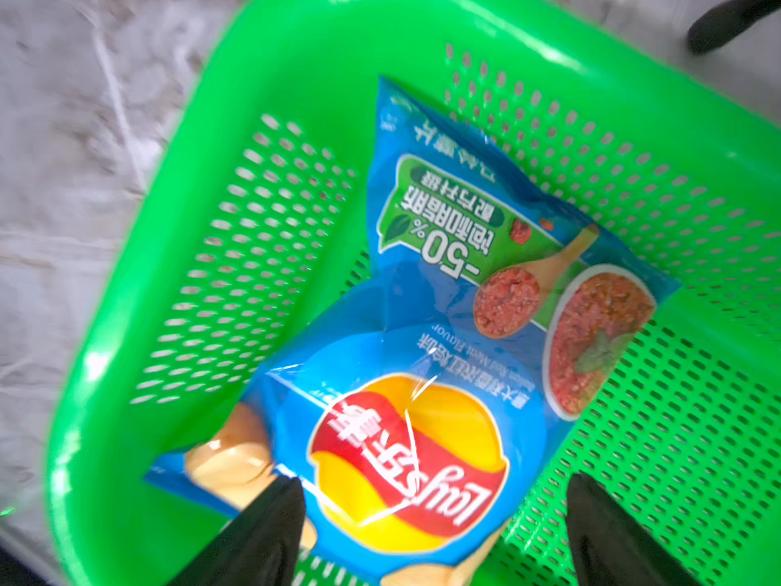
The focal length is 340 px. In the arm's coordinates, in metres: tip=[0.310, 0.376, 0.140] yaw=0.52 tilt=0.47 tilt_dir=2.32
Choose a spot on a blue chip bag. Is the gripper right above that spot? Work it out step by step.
Blue chip bag: pixel (419, 405)
Spot straight below the gripper: (447, 438)
Gap right in the image ≈ -0.010 m
Gap up in the image ≈ 0.013 m
Image right, in the arm's axes = (cos(yaw), sin(yaw)) = (cos(0.52), sin(0.52)) = (0.868, 0.497)
Image up, in the arm's axes = (-sin(yaw), cos(yaw)) = (-0.497, 0.868)
Move = gap right × image right + gap up × image up = -0.010 × (0.868, 0.497) + 0.013 × (-0.497, 0.868) = (-0.015, 0.006) m
Goal = tip + move = (0.310, 0.376) + (-0.015, 0.006) = (0.295, 0.382) m
Distance to move = √((-0.015)² + 0.006²) = 0.016 m
Lined up (within 0.02 m)? 0.016 < 0.02, so yes
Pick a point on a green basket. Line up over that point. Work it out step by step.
Green basket: pixel (754, 431)
Spot straight below the gripper: (447, 438)
Gap right in the image ≈ 0.167 m
Gap up in the image ≈ -0.020 m, after correcting for the viewing angle (in raw pixels, the point is above the landing spot)
Image right, in the arm's axes = (cos(yaw), sin(yaw)) = (cos(0.52), sin(0.52)) = (0.868, 0.497)
Image up, in the arm's axes = (-sin(yaw), cos(yaw)) = (-0.497, 0.868)
Move = gap right × image right + gap up × image up = 0.167 × (0.868, 0.497) + (-0.020) × (-0.497, 0.868) = (0.155, 0.066) m
Goal = tip + move = (0.310, 0.376) + (0.155, 0.066) = (0.465, 0.442) m
Distance to move = √(0.155² + 0.066²) = 0.168 m
Already lined up (within 0.02 m)? 0.168 ≥ 0.02, so no
